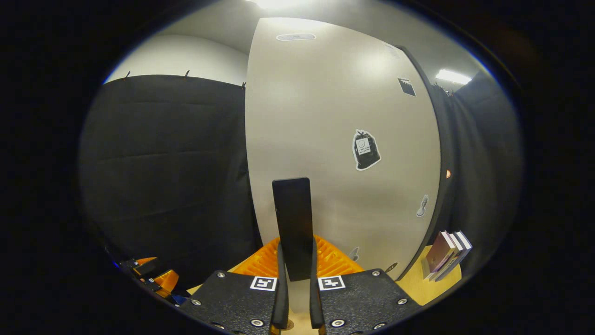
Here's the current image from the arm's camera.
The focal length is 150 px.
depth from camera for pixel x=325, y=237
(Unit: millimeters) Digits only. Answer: 164
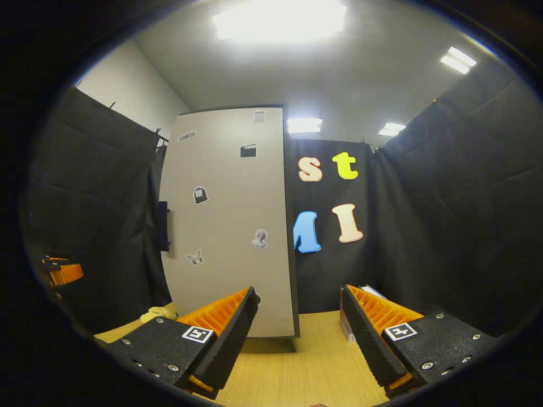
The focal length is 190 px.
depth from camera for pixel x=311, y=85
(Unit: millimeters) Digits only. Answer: 1902
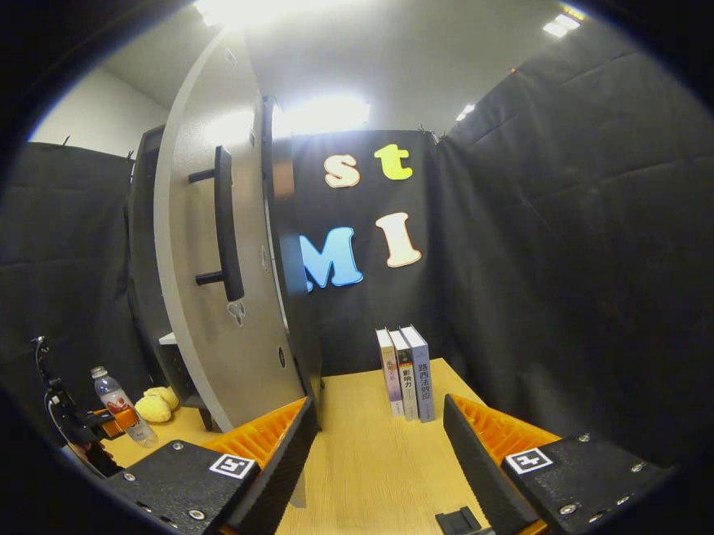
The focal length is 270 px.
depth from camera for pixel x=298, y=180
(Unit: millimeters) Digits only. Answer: 1142
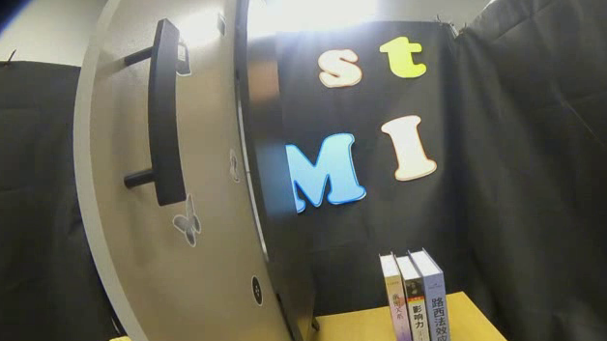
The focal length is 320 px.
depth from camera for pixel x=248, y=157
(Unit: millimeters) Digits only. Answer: 461
